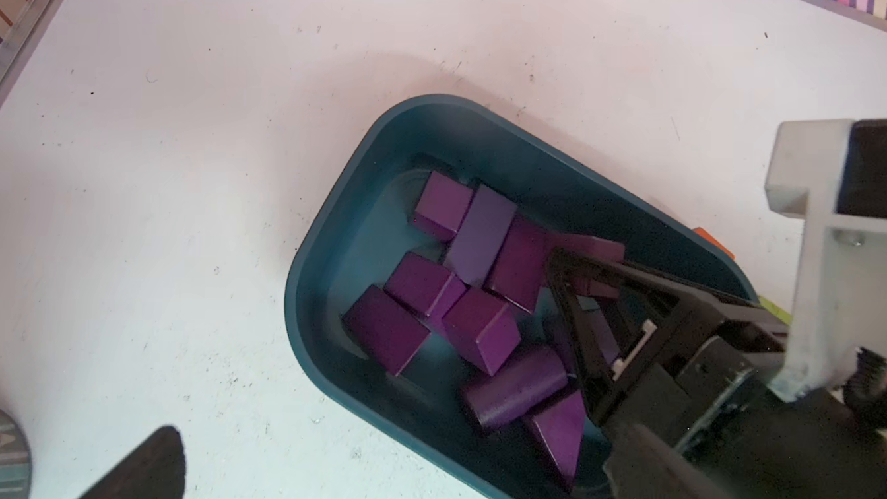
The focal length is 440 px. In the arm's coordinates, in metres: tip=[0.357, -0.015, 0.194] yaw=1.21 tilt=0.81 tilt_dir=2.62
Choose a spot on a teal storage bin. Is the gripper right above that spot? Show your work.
Teal storage bin: at (437, 133)
Where the gripper would land: (357, 403)
Offset right in the picture ≈ 0.046 m
Offset up in the picture ≈ 0.140 m
Picture right, in the arm's axes = (cos(yaw), sin(yaw)) = (cos(1.21), sin(1.21)) = (0.353, 0.936)
Picture up, in the arm's axes = (-sin(yaw), cos(yaw)) = (-0.936, 0.353)
Move = offset right × picture right + offset up × picture up = 0.046 × (0.353, 0.936) + 0.140 × (-0.936, 0.353) = (-0.115, 0.092) m
Target = tip + move = (0.357, -0.015) + (-0.115, 0.092) = (0.242, 0.077) m
Distance to move = √((-0.115)² + 0.092²) = 0.147 m
Lined up (within 0.02 m)? 0.147 ≥ 0.02, so no
